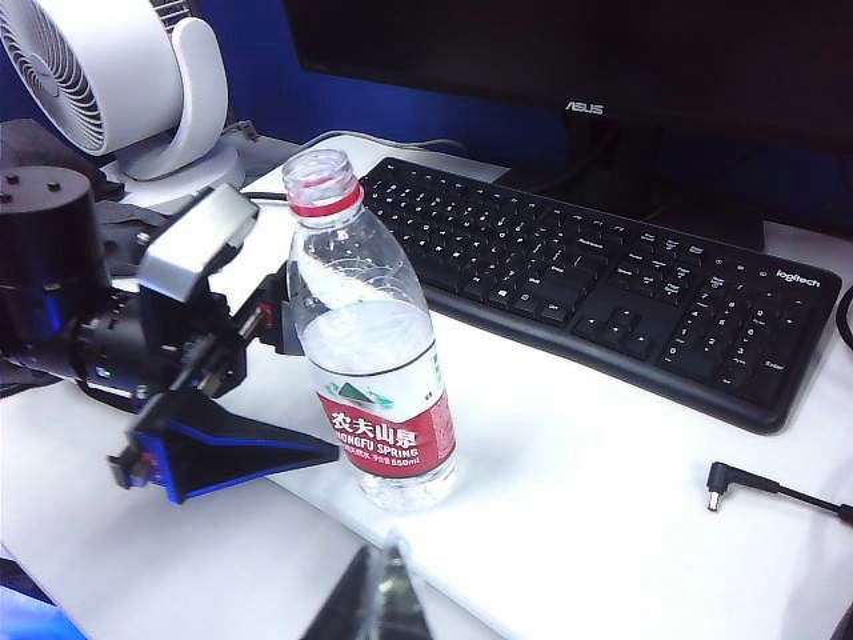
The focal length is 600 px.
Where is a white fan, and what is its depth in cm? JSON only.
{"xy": [120, 72], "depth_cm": 62.8}
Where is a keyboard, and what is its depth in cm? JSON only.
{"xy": [707, 323], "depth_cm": 43.7}
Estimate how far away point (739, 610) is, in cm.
31.5
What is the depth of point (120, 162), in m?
0.774
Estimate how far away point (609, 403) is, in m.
0.425
